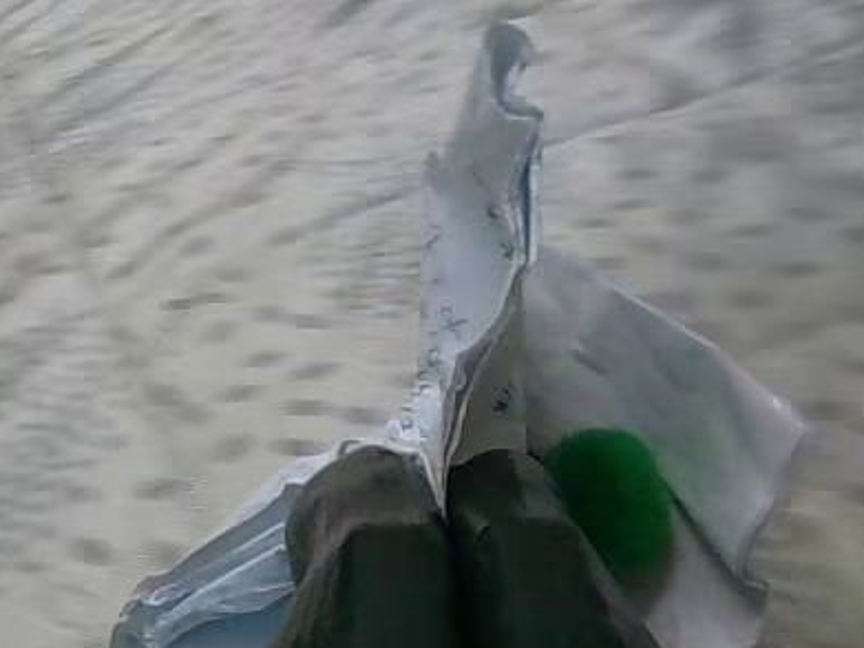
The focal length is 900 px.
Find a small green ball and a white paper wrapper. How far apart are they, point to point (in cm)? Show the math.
Small green ball: at (604, 472), depth ≈ 12.2 cm
White paper wrapper: at (546, 366), depth ≈ 13.1 cm
Gap across the image ≈ 1.6 cm
Depth gap = 13.1 - 12.2 = 0.9 cm
Distance = √(gap across the image² + depth gap²) = √(1.6² + 0.9²) = 1.8 cm
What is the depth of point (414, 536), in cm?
7.3
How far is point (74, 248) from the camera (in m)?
0.240
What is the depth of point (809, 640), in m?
0.132
